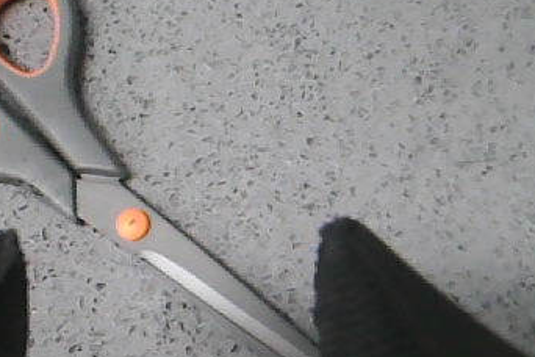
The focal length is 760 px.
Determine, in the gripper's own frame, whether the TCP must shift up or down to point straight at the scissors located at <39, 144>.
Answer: Down.
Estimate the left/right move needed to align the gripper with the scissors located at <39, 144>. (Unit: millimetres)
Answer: Left: 43 mm.
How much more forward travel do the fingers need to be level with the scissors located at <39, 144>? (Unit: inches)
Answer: 5.0 in.
